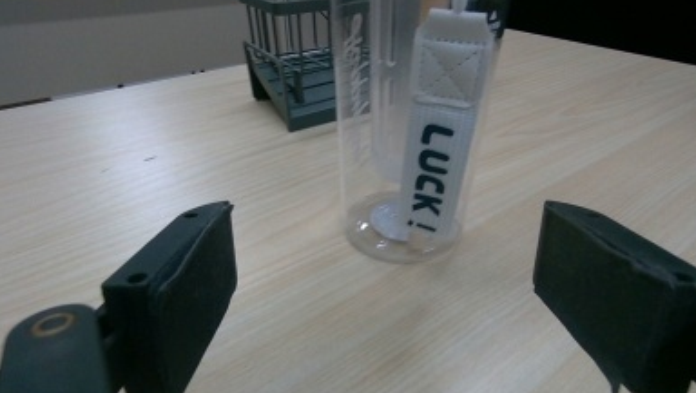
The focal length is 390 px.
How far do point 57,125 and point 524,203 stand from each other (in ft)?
1.339

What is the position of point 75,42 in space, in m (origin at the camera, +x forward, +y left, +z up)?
(1.362, 0.944, 0.534)

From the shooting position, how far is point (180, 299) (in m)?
0.071

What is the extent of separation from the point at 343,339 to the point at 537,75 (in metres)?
0.440

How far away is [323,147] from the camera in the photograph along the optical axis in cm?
32.3

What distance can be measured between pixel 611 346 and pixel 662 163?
0.302 meters

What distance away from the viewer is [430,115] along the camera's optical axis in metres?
0.144

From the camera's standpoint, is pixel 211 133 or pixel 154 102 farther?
pixel 154 102

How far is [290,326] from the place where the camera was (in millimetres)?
179

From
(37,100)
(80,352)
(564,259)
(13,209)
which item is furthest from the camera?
(37,100)

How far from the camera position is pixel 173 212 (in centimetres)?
25.2

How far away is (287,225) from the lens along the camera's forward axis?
0.240 metres

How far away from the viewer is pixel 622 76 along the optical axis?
1.547ft

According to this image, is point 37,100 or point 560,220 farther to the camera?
point 37,100

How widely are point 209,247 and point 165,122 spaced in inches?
12.98

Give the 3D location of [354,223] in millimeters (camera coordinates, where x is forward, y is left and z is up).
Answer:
(209, -3, -14)

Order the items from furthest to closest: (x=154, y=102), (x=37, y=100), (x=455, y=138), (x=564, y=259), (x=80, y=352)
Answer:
(x=37, y=100), (x=154, y=102), (x=455, y=138), (x=564, y=259), (x=80, y=352)

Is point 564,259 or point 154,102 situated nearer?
point 564,259

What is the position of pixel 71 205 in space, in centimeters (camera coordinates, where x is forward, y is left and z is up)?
(25.9, 18.1, -0.6)

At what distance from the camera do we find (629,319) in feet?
0.222

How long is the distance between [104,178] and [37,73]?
4.742 feet

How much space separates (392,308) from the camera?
0.611ft

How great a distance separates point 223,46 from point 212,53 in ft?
0.179
